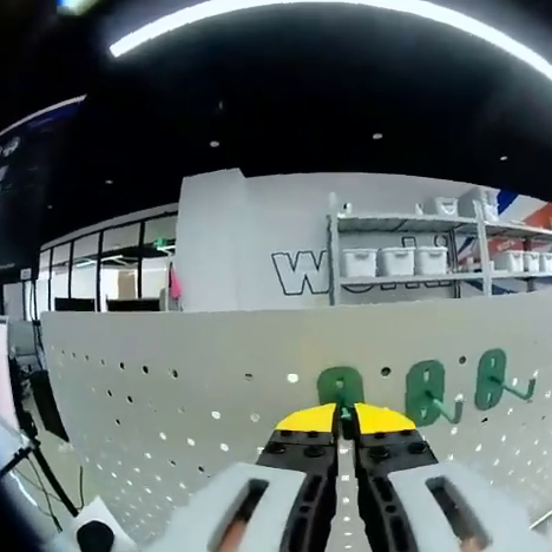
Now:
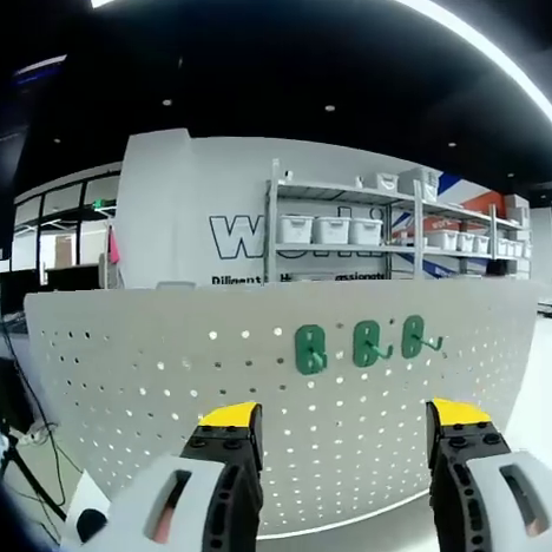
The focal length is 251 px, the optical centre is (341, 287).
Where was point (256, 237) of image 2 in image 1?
[321, 273]
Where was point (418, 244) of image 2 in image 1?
[485, 269]
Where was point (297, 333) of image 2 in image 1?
[320, 380]
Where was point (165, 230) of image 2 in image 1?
[227, 267]
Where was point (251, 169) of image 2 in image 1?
[310, 205]
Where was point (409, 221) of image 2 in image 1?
[474, 245]
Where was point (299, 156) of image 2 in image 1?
[356, 188]
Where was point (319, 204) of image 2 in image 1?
[382, 236]
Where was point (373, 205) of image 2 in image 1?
[436, 233]
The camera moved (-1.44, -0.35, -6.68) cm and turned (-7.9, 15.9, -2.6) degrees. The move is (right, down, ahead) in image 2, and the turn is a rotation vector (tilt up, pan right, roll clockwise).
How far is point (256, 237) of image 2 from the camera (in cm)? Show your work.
Same point in image 1: (321, 273)
Lens distortion: small
Corrected for the turn = (321, 273) rotated by (7.9, -15.9, 2.6) degrees = (248, 233)
Shift in x = 248 - 256 = -8 px, too small to triangulate
Depth ≈ 252.0 cm
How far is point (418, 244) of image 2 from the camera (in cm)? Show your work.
Same point in image 1: (485, 269)
Lens distortion: too large to triangulate
Depth ≈ 252.6 cm
